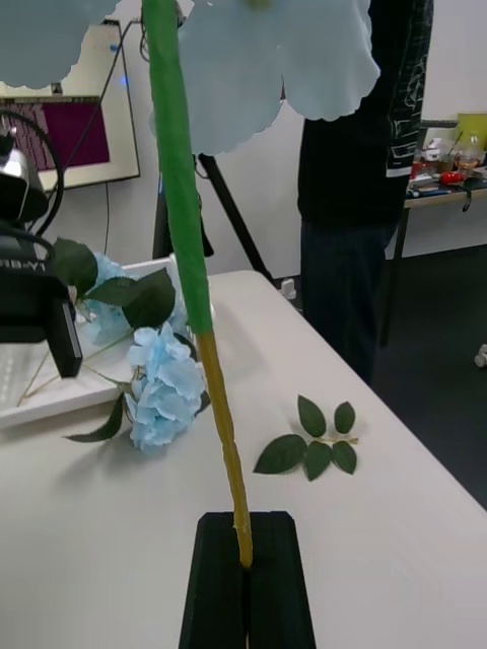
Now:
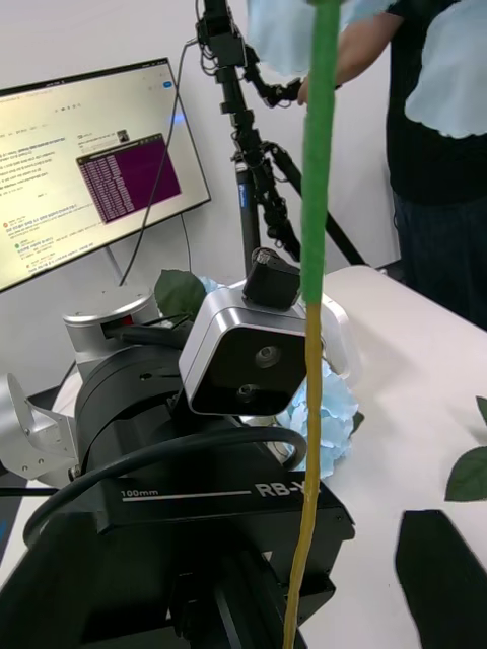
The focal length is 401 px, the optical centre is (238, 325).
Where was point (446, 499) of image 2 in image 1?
[254, 471]
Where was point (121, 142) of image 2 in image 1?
[53, 94]
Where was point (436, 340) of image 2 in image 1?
[291, 346]
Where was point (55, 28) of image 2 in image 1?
out of view
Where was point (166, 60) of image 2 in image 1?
[118, 23]
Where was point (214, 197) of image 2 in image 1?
[144, 174]
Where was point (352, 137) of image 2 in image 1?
[285, 150]
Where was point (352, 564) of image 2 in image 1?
[166, 514]
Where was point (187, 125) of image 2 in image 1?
[128, 94]
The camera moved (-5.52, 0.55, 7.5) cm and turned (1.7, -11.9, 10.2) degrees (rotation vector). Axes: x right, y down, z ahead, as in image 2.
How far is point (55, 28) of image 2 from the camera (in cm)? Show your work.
Match in image 1: out of view, so can't triangulate
Depth ≈ 159.1 cm
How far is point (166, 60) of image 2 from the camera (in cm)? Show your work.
Match in image 1: (118, 23)
Lens distortion: too large to triangulate
Depth ≈ 170.9 cm
